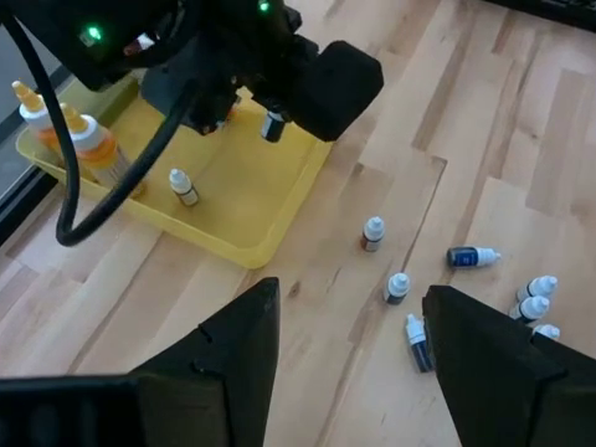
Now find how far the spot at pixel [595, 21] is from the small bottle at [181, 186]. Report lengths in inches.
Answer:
22 in.
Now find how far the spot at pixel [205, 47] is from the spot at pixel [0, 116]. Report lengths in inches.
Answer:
70 in.
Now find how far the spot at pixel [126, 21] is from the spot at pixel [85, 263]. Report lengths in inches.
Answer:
10 in.
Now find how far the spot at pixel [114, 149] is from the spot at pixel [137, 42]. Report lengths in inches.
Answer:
6 in.
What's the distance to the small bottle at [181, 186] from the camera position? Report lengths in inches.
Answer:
15 in.
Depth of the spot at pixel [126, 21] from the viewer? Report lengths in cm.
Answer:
19 cm.
